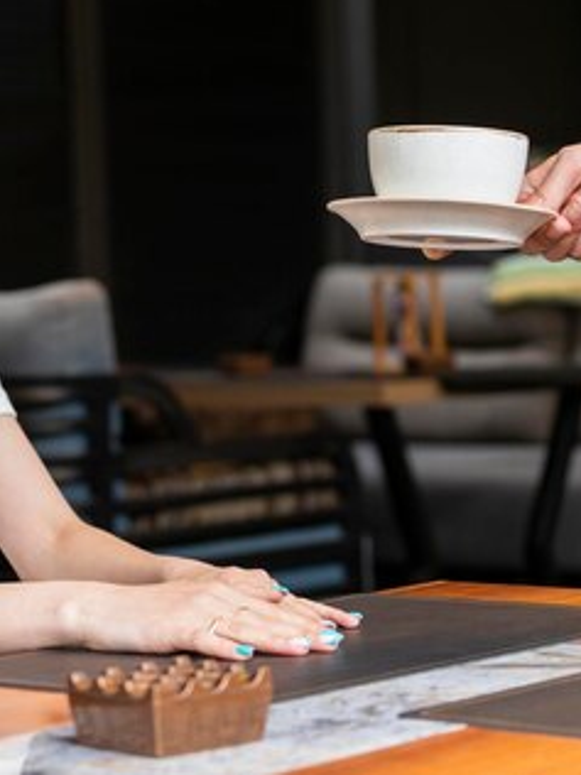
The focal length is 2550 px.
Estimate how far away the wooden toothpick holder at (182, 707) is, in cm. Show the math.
Edge pixels: (71, 719), (273, 692)
Real size ~ 12.0 cm
Apparent size = sqrt((273 - 71)**2 + (719 - 692)**2) = 204 px
Distance = focal length * real size / apparent size = 2550 * 12.0 / 204 = 150.0 cm
